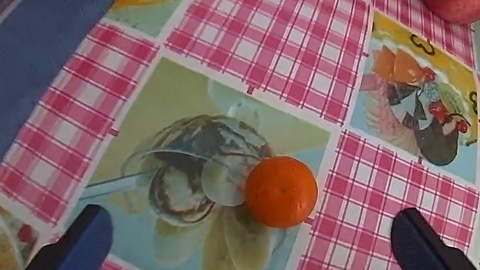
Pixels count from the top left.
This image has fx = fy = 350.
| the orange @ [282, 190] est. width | 35 millimetres |
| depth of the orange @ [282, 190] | 157 millimetres |
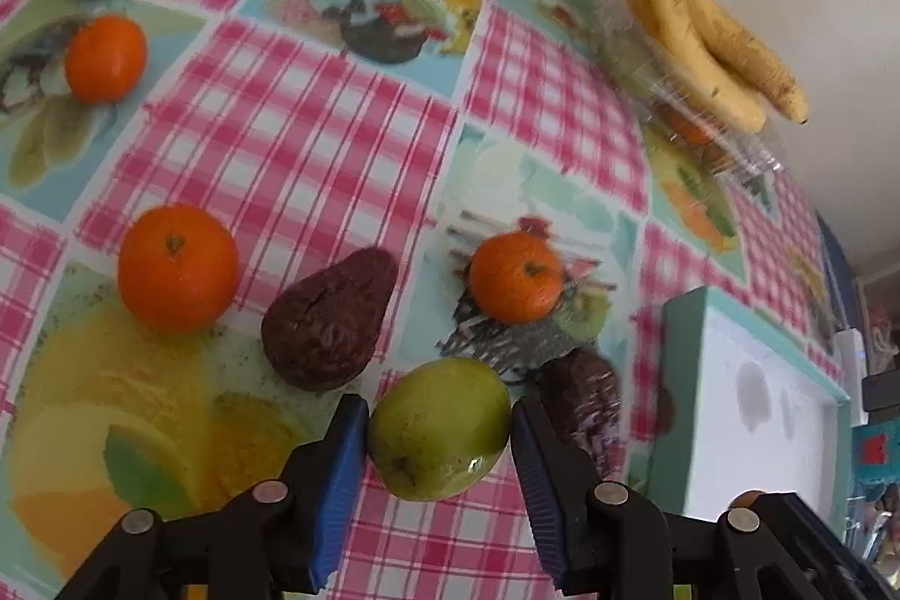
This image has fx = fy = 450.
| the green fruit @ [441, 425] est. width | 40 millimetres |
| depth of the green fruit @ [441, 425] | 109 millimetres |
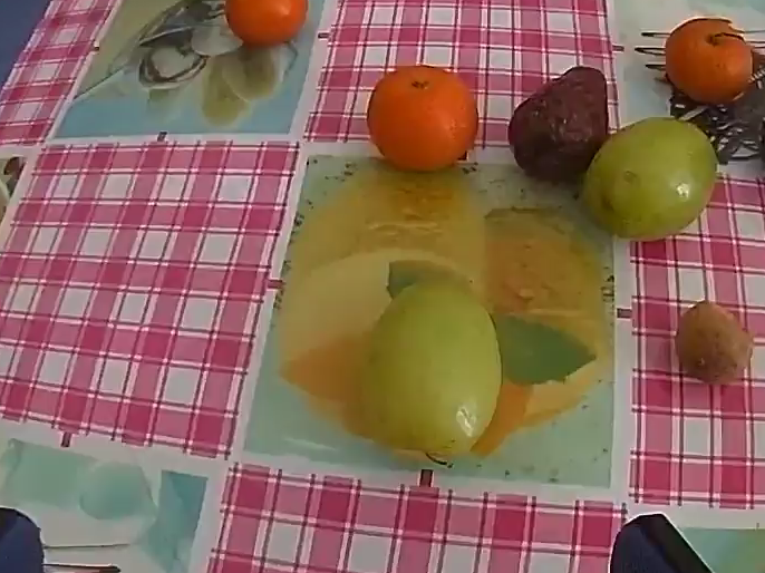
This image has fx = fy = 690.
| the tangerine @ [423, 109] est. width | 38 millimetres |
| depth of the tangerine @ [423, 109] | 218 millimetres |
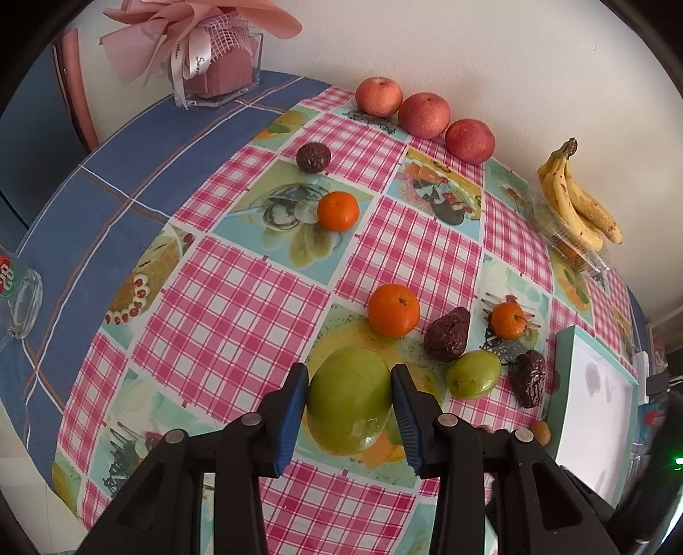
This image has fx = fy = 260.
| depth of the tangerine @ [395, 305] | 176 millimetres |
